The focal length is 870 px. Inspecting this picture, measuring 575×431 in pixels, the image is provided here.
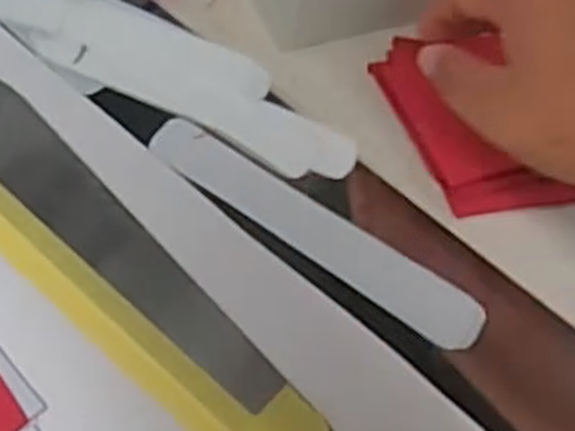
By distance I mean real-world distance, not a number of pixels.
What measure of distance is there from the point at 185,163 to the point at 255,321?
86 mm

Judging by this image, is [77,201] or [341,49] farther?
[341,49]

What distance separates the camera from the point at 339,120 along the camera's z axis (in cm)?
47.7

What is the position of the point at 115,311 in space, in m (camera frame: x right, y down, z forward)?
(-0.072, 0.041, 0.362)

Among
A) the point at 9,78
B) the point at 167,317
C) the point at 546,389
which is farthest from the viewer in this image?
the point at 546,389

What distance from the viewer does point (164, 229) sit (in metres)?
0.39

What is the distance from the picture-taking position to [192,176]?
0.41 m

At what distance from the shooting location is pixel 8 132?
1.297ft

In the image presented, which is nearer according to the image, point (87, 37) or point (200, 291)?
point (200, 291)

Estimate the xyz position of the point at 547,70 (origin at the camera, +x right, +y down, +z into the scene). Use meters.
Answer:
(0.099, -0.057, 0.372)

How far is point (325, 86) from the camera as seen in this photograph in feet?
1.60

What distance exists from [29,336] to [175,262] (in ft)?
0.24

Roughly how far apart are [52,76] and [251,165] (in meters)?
0.11

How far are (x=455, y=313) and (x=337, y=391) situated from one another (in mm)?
69

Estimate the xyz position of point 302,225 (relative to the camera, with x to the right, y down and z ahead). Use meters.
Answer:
(0.006, 0.005, 0.412)

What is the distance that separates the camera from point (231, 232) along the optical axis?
0.40 meters

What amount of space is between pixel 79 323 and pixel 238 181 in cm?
10.7

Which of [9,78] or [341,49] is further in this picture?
[341,49]

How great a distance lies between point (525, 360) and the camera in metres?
0.47

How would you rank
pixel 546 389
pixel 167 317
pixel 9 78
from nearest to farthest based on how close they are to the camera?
pixel 167 317 → pixel 9 78 → pixel 546 389

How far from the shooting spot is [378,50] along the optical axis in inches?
19.93

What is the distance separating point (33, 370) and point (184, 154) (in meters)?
0.13

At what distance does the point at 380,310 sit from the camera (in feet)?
1.31
